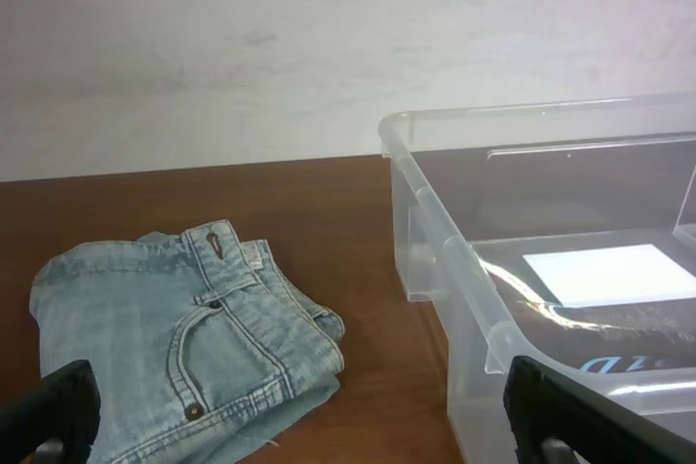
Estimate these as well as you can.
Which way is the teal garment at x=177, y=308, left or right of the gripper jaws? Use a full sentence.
With respect to the fingers, the teal garment at x=177, y=308 is located on the left.

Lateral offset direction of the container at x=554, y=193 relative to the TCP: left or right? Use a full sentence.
The lateral correction needed for the container at x=554, y=193 is to the right.

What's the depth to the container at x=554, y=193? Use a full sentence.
By my estimate, the container at x=554, y=193 is 0.38 m from the camera.

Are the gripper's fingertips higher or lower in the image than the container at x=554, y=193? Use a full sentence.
The gripper's fingertips are lower in the image.

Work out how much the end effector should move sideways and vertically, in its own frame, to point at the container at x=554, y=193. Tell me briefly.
You'd move 0.23 m right and 0.06 m down.

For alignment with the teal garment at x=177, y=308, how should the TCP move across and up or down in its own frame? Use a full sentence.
It's 0.10 m left and 0.12 m down in the gripper's frame.

